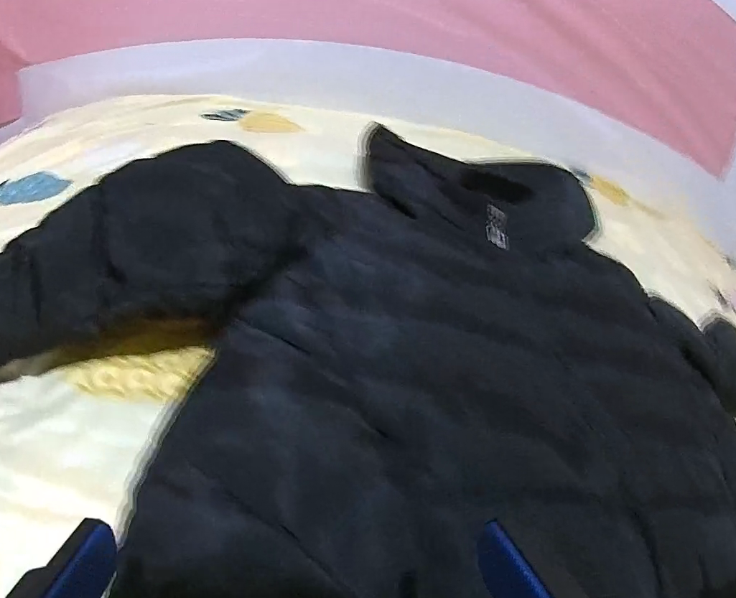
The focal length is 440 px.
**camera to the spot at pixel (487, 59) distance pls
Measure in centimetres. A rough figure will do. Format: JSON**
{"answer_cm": 77}

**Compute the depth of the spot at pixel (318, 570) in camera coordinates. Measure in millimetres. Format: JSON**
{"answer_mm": 139}

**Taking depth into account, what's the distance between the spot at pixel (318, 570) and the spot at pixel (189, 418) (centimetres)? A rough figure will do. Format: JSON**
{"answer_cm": 9}

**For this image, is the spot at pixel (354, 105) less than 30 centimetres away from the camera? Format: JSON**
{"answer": false}

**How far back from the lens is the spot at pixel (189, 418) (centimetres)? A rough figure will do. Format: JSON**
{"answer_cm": 18}

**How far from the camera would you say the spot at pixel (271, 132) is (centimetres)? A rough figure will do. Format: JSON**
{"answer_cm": 69}

